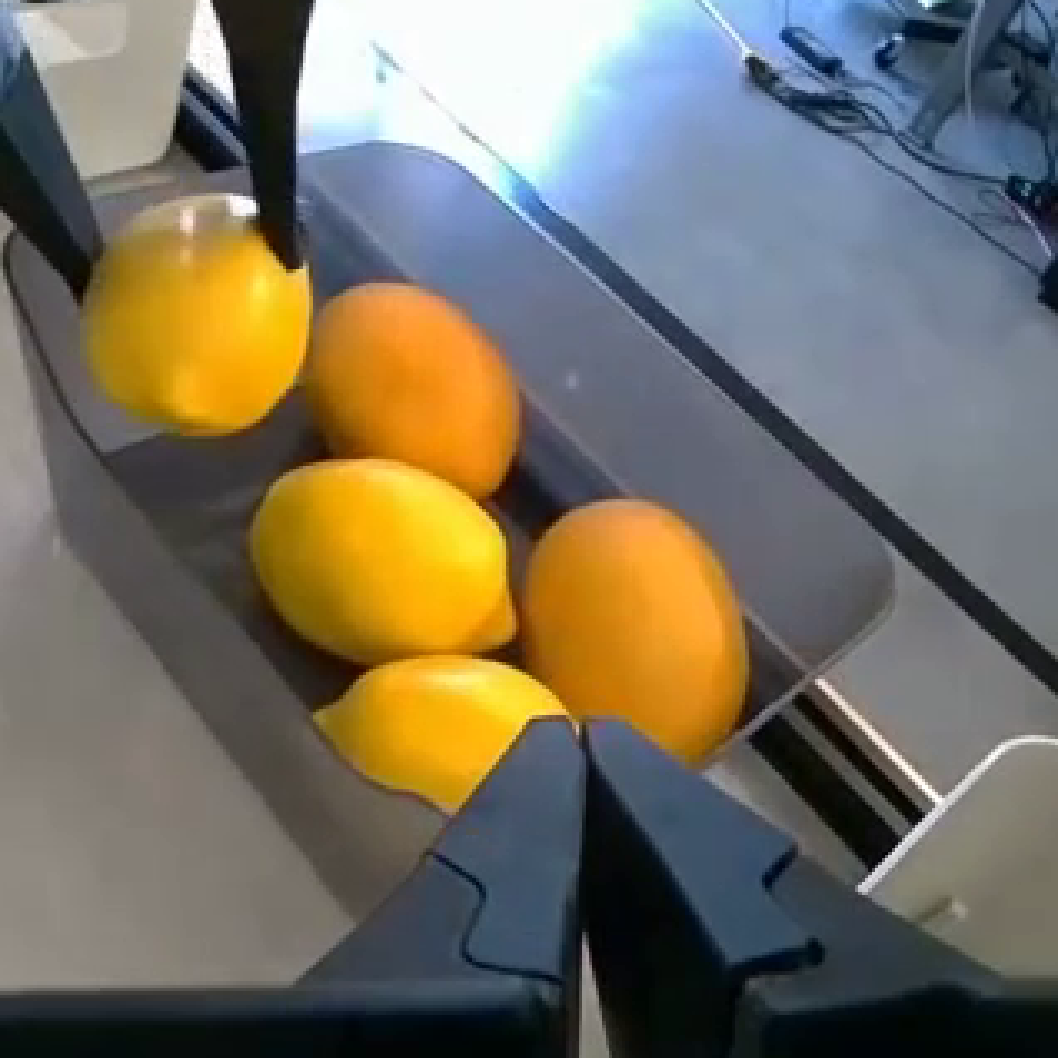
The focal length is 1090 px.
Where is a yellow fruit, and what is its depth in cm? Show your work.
Position in the image: (194, 307)
Edge pixels: (196, 197), (196, 434)
Size in pixels = 434 - 197 = 237 px
Real size: about 5.5 cm
Depth = focal length * real size / size in pixels = 1090 * 5.5 / 237 = 25.3 cm
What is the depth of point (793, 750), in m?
0.308
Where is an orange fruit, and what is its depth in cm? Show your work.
Position in the image: (630, 613)
Edge pixels: (527, 574), (746, 664)
Size in pixels = sqrt((746 - 527)^2 + (664 - 574)^2) = 237 px
Real size: about 5.9 cm
Depth = focal length * real size / size in pixels = 1090 * 5.9 / 237 = 27.1 cm
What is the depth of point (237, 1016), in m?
0.034
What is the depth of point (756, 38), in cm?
298.7
